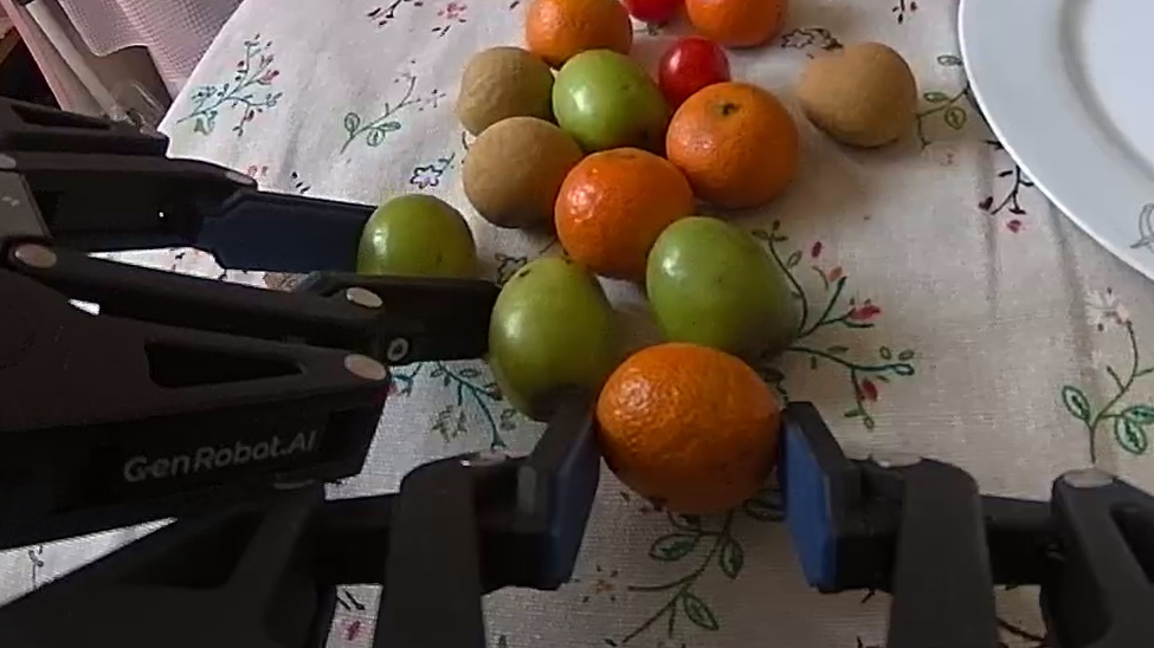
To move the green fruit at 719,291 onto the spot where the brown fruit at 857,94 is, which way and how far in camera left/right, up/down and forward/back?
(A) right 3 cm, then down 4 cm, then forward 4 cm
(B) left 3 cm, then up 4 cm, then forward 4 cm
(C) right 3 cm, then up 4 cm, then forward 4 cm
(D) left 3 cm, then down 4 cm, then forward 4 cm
(C) right 3 cm, then up 4 cm, then forward 4 cm

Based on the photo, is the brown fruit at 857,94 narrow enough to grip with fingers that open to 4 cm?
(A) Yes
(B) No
(A) Yes

